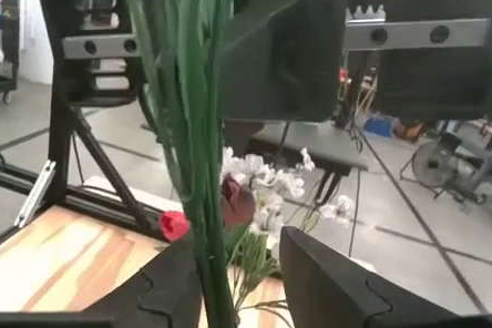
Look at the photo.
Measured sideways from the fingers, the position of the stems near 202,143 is 12 mm to the left.
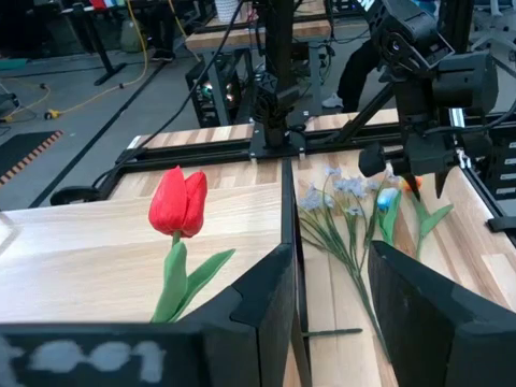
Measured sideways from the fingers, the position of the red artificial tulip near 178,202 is 87 mm to the left.
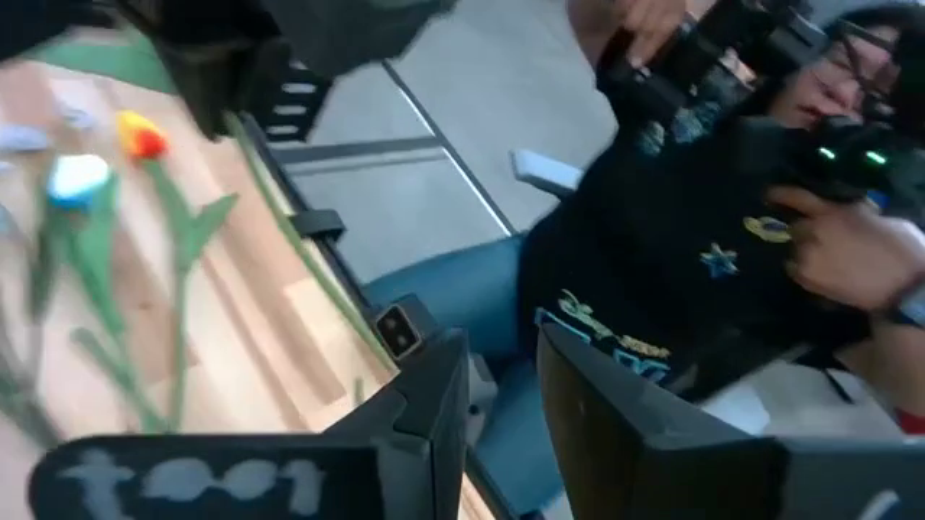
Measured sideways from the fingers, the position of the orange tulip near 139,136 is 302 mm to the left.
